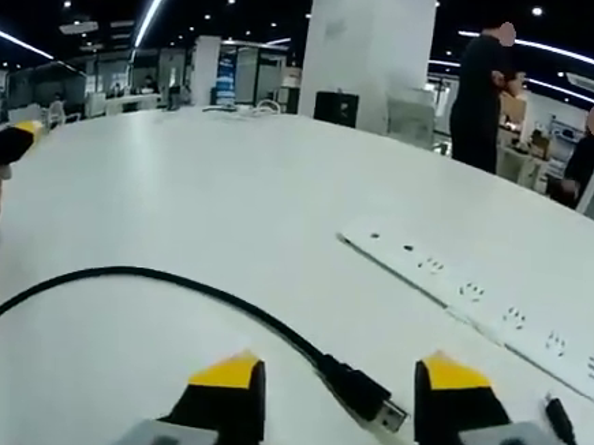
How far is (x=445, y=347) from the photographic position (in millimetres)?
147

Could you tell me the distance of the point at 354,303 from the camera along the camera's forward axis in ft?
0.605

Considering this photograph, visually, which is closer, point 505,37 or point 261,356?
point 261,356

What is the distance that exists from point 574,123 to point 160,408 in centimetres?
640.0

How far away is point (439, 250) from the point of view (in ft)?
0.823

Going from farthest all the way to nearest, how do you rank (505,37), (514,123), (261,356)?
1. (514,123)
2. (505,37)
3. (261,356)

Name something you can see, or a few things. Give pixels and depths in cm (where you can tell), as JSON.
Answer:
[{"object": "white desk", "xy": [239, 202], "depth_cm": 32.0}, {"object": "charging cable", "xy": [142, 273]}]

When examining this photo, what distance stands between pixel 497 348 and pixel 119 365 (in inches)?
8.99

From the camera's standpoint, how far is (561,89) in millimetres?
3227

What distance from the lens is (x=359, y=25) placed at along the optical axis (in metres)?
2.203

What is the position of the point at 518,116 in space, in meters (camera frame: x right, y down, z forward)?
(1.993, -0.998, 1.934)

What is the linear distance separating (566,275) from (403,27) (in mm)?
2915

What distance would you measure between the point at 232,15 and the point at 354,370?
19.952 feet

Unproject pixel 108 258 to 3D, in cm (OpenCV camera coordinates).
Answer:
(-16.0, 3.0, 20.4)

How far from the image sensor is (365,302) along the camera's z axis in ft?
0.610

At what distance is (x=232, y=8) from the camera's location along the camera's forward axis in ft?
13.613

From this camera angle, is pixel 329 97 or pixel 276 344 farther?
pixel 329 97

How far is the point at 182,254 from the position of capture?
22.1cm
